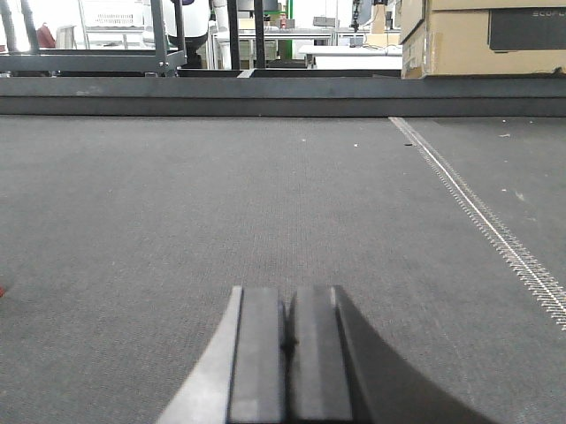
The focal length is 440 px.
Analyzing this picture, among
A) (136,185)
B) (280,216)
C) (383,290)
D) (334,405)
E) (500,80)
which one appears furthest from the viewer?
(500,80)

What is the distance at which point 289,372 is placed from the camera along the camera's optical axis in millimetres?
84

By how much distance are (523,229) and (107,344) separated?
411mm

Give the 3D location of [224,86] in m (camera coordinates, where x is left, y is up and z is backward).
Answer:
(0.120, 0.232, -0.908)

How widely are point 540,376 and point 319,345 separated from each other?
26.0cm

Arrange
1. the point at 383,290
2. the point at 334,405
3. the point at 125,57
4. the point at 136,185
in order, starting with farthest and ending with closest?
the point at 125,57, the point at 136,185, the point at 383,290, the point at 334,405

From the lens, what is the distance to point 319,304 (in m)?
0.101

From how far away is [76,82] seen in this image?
0.939 m

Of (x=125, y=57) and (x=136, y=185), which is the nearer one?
(x=136, y=185)

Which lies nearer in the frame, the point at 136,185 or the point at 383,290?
the point at 383,290

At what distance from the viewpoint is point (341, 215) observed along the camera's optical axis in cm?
49.1

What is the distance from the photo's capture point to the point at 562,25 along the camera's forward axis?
831 mm

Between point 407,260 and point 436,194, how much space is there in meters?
0.169

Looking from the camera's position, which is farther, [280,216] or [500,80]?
[500,80]

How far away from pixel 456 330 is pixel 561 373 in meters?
0.066

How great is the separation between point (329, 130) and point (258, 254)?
46.2 cm

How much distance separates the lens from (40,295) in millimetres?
359

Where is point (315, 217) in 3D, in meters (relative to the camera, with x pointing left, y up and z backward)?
(-0.037, -0.022, -0.487)

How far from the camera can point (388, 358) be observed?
0.083 metres

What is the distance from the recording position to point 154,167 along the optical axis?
25.47 inches

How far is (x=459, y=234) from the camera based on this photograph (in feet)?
1.482

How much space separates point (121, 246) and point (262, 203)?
16.9cm

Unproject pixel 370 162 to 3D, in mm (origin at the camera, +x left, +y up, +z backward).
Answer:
(-132, 54, -658)
